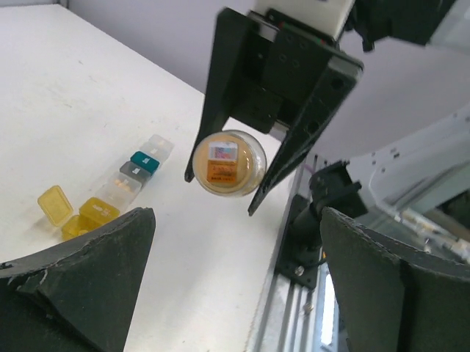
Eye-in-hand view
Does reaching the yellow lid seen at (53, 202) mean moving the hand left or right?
Left.

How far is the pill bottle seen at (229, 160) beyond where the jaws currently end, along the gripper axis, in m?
0.039 m.

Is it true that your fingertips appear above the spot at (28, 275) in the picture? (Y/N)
Y.

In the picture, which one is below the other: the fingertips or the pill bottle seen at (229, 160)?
The fingertips.

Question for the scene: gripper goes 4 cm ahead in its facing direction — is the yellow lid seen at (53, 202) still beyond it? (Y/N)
Y.

